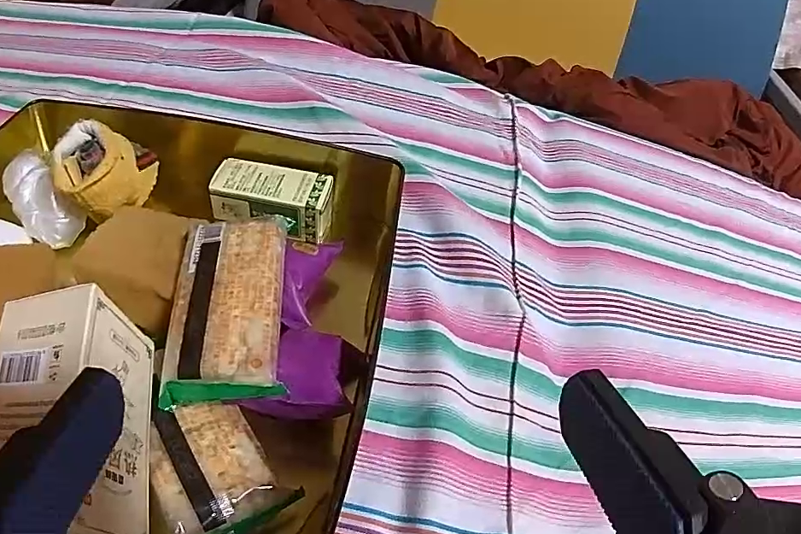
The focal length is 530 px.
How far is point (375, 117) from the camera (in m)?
0.427
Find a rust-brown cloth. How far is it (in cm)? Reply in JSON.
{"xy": [716, 122], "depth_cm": 56.0}
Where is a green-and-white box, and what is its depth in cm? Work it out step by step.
Location: (246, 187)
Opposite edges: (209, 189), (331, 210)
Span in the image = sqrt((331 - 209)^2 + (210 - 189)^2) = 124 px
Actual span: about 7.4 cm
Depth = focal length * actual span / span in the image = 530 * 7.4 / 124 = 31.6 cm
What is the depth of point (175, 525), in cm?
16.6
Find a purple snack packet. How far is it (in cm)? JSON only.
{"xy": [307, 357], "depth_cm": 22.3}
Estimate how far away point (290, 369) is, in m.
0.219
